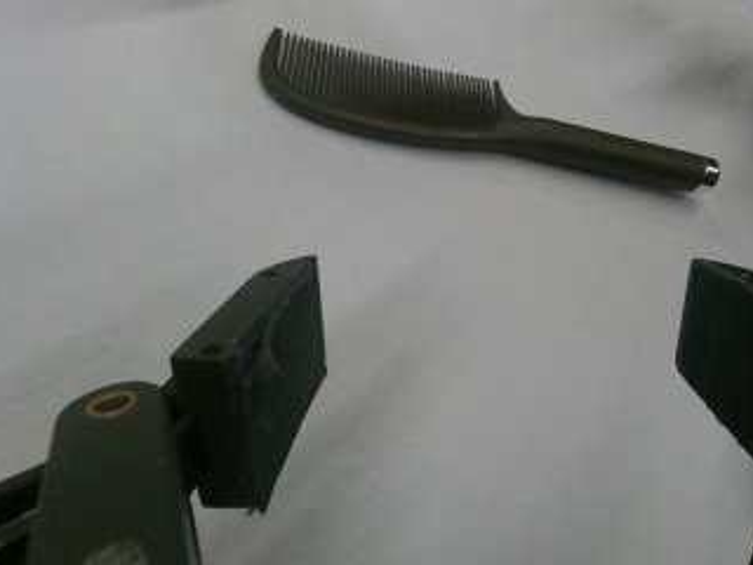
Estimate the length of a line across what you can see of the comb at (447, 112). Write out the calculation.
Actual span ≈ 21.7 cm
Edges: (260, 68), (718, 177)
Apparent span = √((718 - 260)² + (177 - 68)²) = 471 px
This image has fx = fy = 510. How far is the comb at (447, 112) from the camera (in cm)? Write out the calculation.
Distance from the camera = focal length · actual span / apparent span = 510 · 21.7 / 471 = 23.5 cm
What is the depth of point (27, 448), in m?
0.12
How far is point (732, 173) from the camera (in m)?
0.30
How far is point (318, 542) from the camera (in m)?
0.13
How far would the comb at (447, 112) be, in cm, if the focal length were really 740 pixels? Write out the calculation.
Distance from the camera = focal length · actual span / apparent span = 740 · 21.7 / 471 = 34.1 cm
